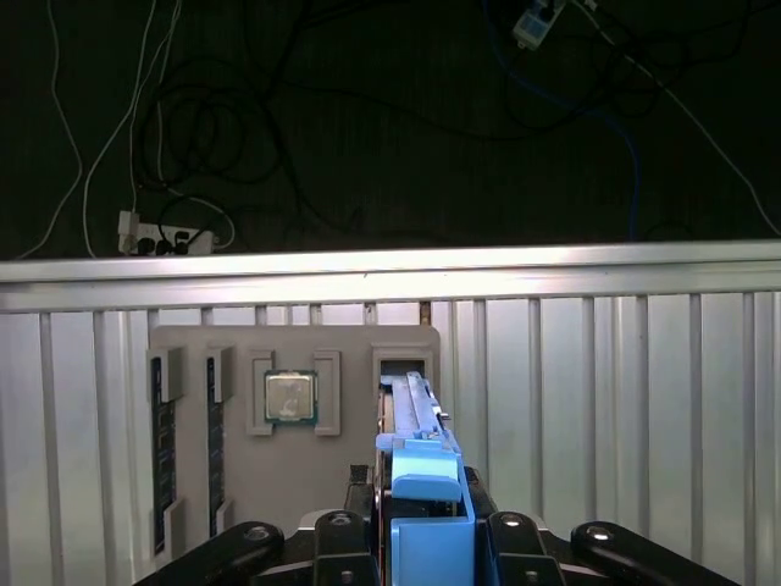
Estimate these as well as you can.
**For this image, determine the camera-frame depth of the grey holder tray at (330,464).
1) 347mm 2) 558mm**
1

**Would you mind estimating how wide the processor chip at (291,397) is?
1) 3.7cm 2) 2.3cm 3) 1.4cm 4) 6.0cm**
1

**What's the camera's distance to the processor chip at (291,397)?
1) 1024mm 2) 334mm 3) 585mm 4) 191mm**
2

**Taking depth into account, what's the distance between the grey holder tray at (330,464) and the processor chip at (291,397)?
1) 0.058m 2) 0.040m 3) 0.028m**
1

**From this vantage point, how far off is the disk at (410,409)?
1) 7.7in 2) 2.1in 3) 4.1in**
1

